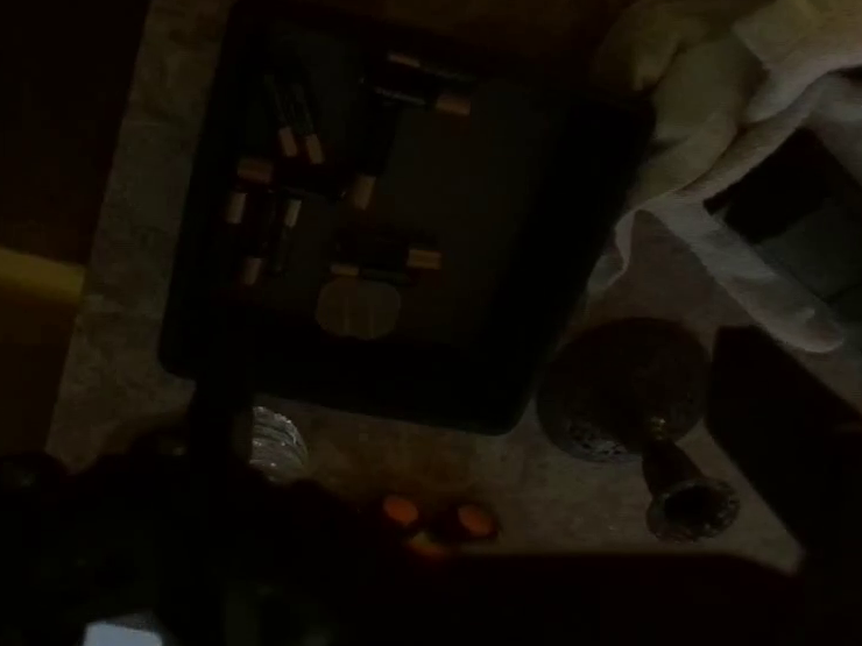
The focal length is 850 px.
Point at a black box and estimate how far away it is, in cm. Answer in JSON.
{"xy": [541, 217], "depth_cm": 39.9}
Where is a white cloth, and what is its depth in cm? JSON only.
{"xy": [833, 77], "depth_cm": 32.1}
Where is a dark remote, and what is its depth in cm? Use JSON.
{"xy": [856, 258], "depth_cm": 37.7}
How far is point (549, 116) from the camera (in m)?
0.38
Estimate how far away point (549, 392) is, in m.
0.45
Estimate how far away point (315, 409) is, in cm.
45.5
